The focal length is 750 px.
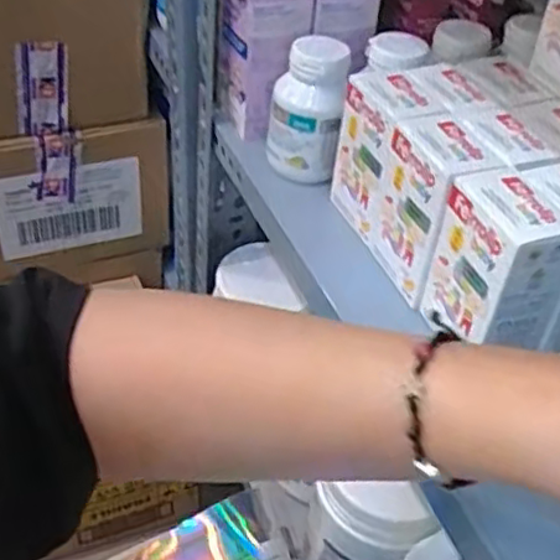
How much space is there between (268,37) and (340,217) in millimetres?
132

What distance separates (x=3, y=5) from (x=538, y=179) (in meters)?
0.473

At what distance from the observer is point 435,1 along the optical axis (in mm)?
544

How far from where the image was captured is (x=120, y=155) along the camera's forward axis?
2.482ft

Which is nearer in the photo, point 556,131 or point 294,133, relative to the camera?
point 556,131

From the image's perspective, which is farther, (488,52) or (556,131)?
(488,52)

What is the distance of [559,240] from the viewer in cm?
34.9

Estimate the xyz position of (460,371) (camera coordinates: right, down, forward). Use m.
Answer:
(0.058, 0.029, 0.248)

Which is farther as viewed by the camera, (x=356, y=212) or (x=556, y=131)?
(x=356, y=212)

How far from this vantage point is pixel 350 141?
0.466 meters

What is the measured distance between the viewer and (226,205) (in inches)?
27.31

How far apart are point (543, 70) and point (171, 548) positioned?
1.234 feet

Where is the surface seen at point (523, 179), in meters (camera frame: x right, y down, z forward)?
(0.122, -0.051, 0.381)

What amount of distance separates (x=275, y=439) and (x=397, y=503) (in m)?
0.254

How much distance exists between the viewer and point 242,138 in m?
0.553

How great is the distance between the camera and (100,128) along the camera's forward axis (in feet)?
2.406

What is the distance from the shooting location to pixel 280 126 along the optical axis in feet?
1.639

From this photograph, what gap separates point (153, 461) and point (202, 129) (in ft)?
1.160

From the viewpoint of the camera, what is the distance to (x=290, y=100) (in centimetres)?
49.3

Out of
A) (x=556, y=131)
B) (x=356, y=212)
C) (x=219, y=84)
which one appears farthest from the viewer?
(x=219, y=84)

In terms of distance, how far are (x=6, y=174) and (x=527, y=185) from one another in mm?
516

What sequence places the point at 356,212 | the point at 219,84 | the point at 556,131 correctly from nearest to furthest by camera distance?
the point at 556,131 < the point at 356,212 < the point at 219,84

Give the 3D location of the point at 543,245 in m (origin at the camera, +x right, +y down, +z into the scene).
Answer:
(0.120, -0.016, 0.348)
